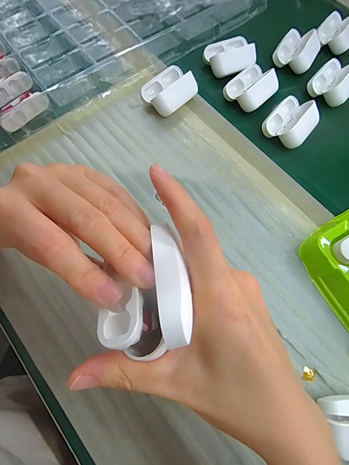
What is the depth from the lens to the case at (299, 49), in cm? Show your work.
Edge pixels: (273, 51), (319, 51)
Real size across the view: about 6.4 cm
Apparent size = 319 - 273 = 46 px
Focal length: about 260 px
Distance = focal length * real size / apparent size = 260 * 6.4 / 46 = 36.2 cm
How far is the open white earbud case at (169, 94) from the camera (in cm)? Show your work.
Edge pixels: (147, 103), (190, 70)
Real size across the view: about 6.9 cm
Apparent size = sqrt((190 - 147)^2 + (103 - 70)^2) = 54 px
Distance = focal length * real size / apparent size = 260 * 6.9 / 54 = 33.2 cm
